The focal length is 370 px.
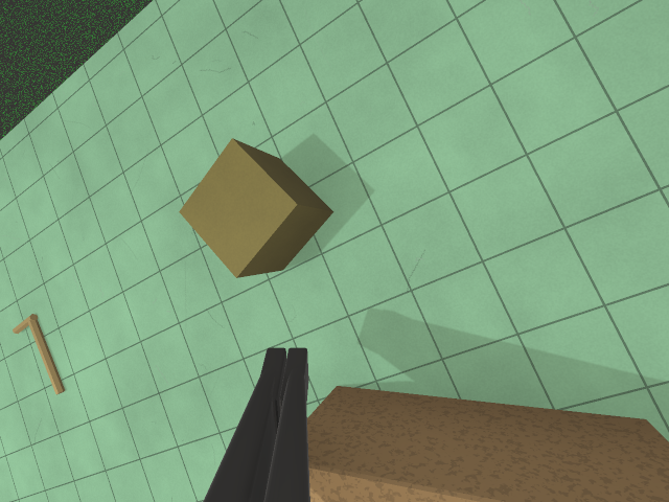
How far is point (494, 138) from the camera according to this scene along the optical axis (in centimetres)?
14.4

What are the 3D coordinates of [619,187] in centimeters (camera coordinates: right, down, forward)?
(10.2, -2.3, 13.0)

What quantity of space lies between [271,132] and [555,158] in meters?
0.123

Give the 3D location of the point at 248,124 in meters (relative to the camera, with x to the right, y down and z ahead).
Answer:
(-0.043, -0.063, 0.182)

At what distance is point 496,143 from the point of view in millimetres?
144

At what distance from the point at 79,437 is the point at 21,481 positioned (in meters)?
0.073

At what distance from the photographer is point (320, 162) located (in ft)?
0.556

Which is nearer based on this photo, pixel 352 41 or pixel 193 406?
pixel 352 41

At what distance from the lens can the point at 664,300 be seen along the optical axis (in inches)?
4.99

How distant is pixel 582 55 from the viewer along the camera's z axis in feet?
0.436

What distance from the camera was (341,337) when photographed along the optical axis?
168 millimetres

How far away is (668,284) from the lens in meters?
0.126

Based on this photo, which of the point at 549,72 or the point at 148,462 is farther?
the point at 148,462

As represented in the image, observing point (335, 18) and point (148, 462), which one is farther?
point (148, 462)

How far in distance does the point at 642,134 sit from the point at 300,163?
13.2 cm

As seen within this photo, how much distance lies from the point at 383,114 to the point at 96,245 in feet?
0.606

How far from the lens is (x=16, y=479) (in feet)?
0.837
